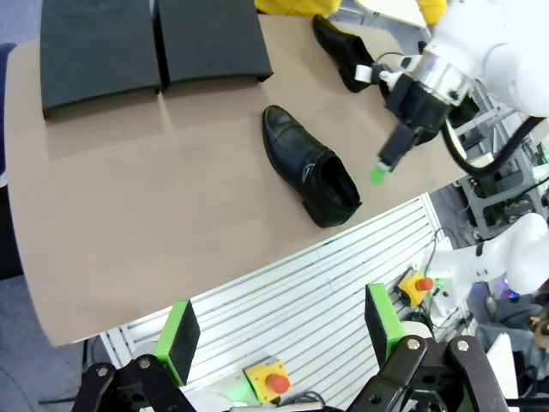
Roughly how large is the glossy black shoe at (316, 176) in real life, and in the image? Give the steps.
Actual size ≈ 27.1 cm
Edge pixels: (265, 109), (348, 218)
Apparent size = √((348 - 265)² + (218 - 109)²) = 137 px
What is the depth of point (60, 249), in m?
0.403
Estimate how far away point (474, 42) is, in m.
0.322
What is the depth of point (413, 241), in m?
0.930
